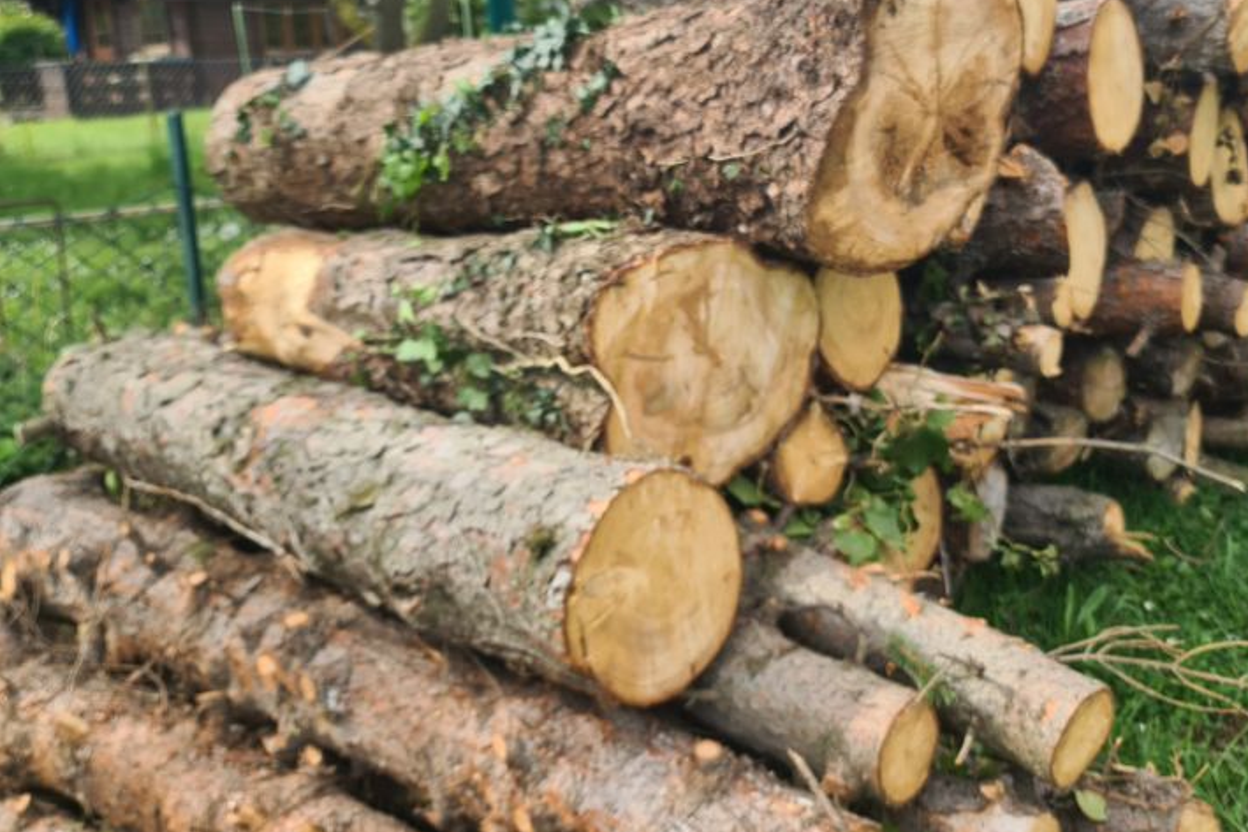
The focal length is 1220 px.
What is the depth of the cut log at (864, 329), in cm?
319.7
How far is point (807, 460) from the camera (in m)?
3.062
